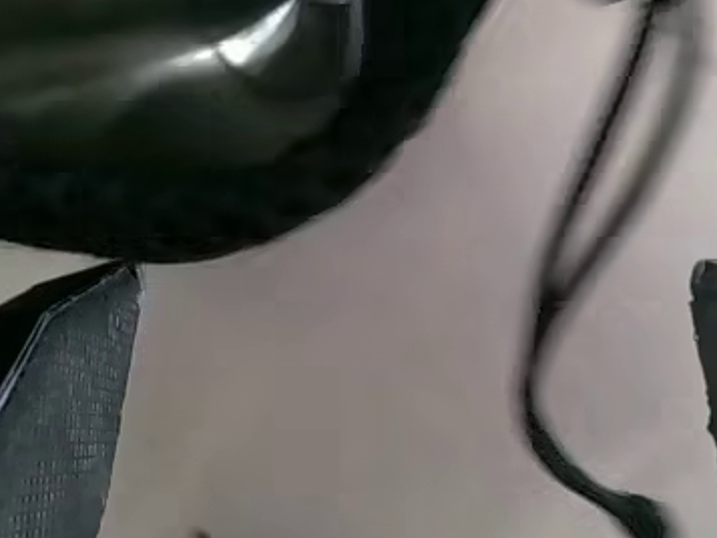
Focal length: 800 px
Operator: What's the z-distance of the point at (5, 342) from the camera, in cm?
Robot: approximately 7.1 centimeters
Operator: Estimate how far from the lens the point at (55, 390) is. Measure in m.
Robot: approximately 0.075 meters
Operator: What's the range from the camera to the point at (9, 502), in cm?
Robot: approximately 6.6 centimeters
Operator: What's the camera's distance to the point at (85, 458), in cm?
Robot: approximately 8.2 centimeters
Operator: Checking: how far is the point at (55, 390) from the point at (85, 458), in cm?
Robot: approximately 1.1 centimeters
